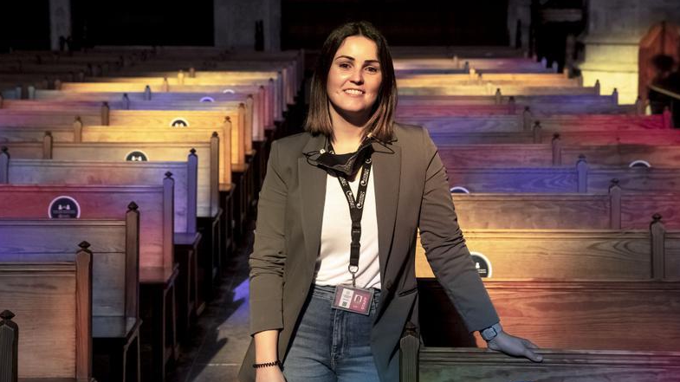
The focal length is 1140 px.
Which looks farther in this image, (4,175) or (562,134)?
(562,134)

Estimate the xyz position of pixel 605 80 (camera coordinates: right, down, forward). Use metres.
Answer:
(3.48, -1.46, 14.93)

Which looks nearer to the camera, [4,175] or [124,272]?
[124,272]

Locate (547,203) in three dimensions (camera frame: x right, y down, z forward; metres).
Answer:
(0.95, 0.06, 5.20)

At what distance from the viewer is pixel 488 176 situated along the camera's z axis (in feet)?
19.5

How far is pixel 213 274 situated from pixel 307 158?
4.41 m

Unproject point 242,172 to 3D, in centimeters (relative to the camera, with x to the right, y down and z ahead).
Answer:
(-71, -13, 823)

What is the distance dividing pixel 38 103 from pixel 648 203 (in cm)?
521

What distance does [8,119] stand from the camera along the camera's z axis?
824 cm

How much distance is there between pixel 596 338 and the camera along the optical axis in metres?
3.67

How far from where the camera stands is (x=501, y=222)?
17.0 ft

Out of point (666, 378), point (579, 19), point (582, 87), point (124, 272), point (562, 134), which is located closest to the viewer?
point (666, 378)

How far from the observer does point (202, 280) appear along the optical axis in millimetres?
6762

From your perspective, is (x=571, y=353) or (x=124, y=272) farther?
(x=124, y=272)

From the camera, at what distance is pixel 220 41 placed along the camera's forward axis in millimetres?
22732

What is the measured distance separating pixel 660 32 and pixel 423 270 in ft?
33.5

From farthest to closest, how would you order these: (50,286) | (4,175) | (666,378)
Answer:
(4,175), (50,286), (666,378)

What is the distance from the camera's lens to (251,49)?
2204cm

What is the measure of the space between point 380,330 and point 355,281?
133mm

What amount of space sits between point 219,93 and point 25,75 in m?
3.21

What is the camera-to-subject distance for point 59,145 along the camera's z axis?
22.2 ft

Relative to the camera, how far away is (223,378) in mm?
5468

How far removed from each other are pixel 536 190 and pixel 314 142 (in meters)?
3.35
